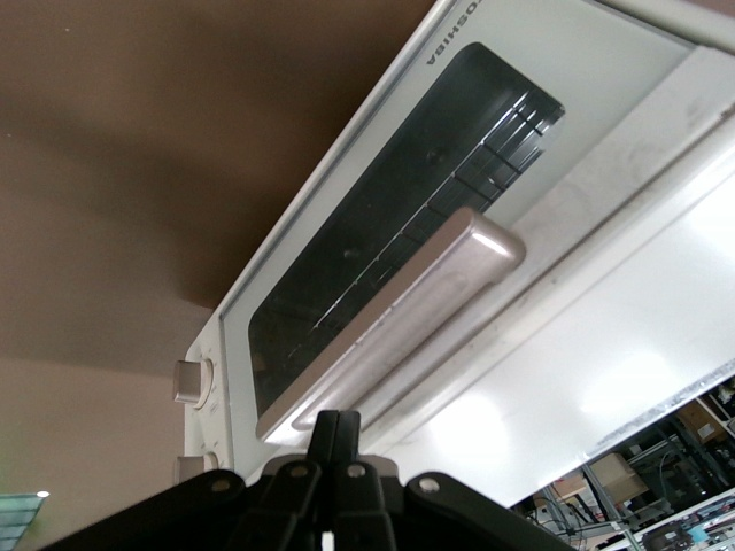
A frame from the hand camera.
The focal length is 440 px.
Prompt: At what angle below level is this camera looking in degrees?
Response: roughly 41°

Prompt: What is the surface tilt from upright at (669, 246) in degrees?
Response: roughly 83°

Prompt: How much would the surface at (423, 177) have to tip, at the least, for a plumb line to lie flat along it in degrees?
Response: roughly 32°

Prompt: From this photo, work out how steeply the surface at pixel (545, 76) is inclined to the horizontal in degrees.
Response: roughly 86°

